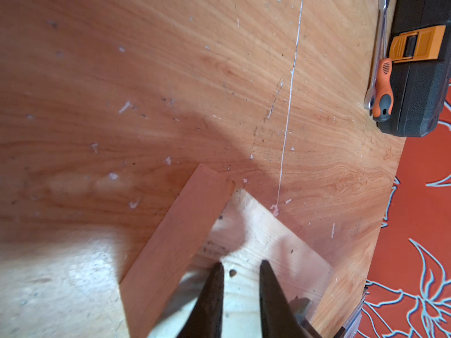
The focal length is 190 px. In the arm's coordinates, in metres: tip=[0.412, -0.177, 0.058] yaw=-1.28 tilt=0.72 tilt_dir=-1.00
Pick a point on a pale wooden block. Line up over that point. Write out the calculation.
Pale wooden block: pixel (258, 231)
Going straight down, the gripper lands at: (233, 264)
Gap right in the image ≈ 0.018 m
Gap up in the image ≈ 0.010 m
Image right, in the arm's axes = (cos(yaw), sin(yaw)) = (cos(-1.28), sin(-1.28)) = (0.287, -0.958)
Image up, in the arm's axes = (-sin(yaw), cos(yaw)) = (0.958, 0.287)
Move = gap right × image right + gap up × image up = 0.018 × (0.287, -0.958) + 0.010 × (0.958, 0.287) = (0.015, -0.014) m
Target = tip + move = (0.412, -0.177) + (0.015, -0.014) = (0.427, -0.191) m
Distance to move = √(0.015² + (-0.014)²) = 0.021 m
Already lined up (within 0.02 m)? 0.021 ≥ 0.02, so no
